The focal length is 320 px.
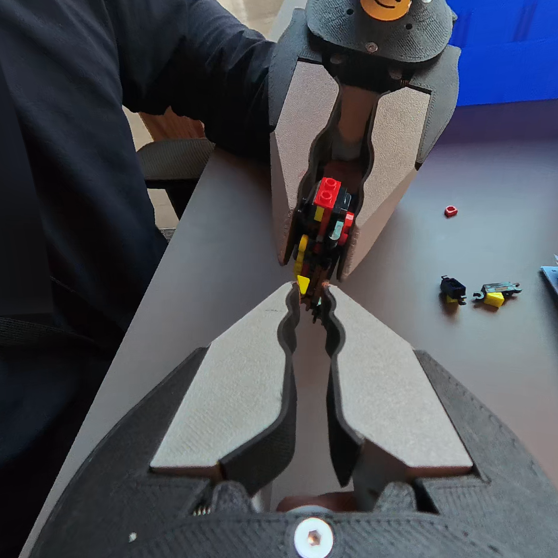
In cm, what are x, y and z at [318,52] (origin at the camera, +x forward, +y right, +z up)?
(17.8, 2.2, 11.2)

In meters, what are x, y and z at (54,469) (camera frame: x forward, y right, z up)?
(0.256, -0.172, -0.150)

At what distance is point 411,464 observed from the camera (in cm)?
5.8

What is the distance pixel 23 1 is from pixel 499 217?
33.9 centimetres

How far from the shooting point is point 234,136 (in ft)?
1.12

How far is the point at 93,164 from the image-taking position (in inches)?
10.84

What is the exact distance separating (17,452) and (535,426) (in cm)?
31.6

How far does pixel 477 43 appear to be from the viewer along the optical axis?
0.28 meters

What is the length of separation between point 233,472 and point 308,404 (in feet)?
0.39

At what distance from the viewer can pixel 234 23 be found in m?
0.33

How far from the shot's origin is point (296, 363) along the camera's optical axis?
192 mm

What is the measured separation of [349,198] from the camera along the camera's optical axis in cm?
15.0

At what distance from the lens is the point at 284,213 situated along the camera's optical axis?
0.16 metres

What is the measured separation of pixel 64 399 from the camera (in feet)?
0.83

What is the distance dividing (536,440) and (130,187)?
342 millimetres

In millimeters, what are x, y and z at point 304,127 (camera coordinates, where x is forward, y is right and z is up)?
(165, 14, 71)
